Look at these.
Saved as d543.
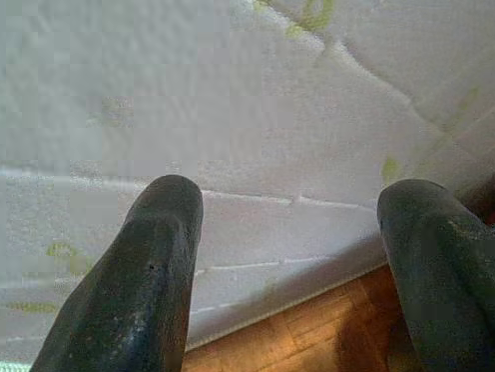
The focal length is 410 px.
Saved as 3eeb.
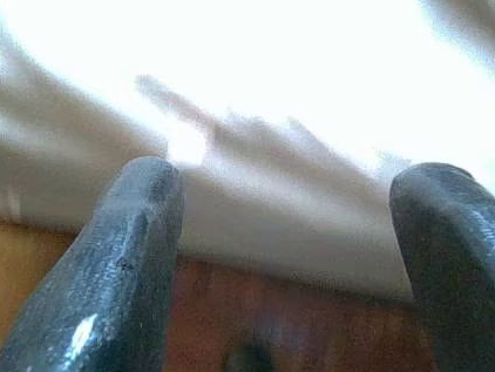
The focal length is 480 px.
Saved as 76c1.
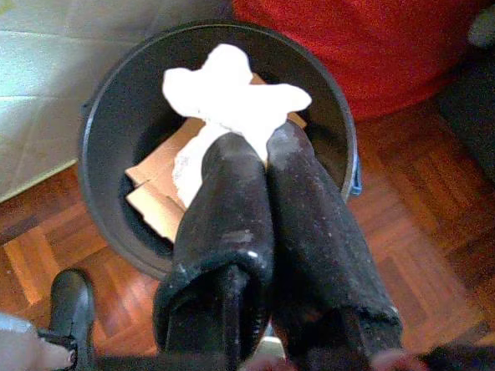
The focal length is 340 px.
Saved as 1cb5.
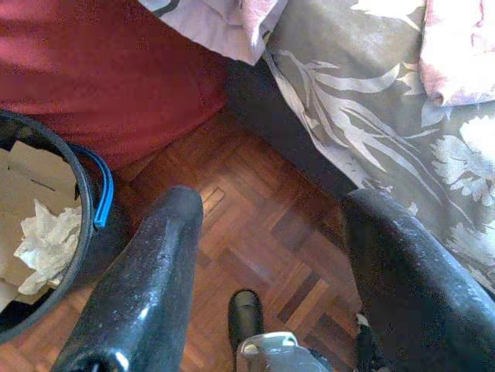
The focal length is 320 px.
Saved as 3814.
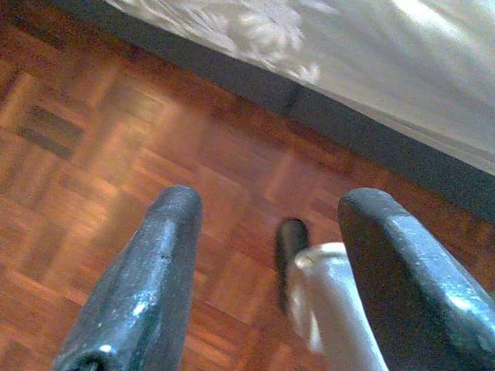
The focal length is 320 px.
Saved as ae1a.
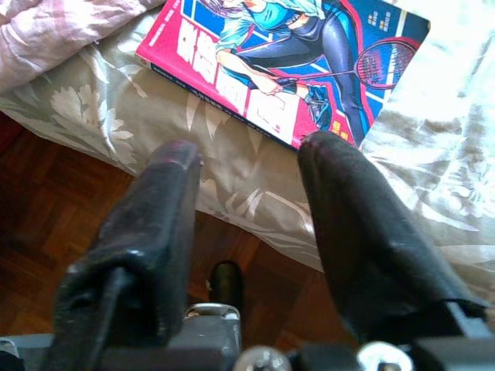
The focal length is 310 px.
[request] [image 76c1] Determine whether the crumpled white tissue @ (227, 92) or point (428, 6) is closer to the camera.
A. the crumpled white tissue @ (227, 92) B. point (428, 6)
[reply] A
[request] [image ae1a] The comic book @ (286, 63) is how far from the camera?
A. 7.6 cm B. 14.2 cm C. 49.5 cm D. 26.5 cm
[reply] D
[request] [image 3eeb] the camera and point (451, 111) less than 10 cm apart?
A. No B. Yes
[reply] A
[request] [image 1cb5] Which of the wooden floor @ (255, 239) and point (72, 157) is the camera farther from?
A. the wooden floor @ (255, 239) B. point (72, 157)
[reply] A
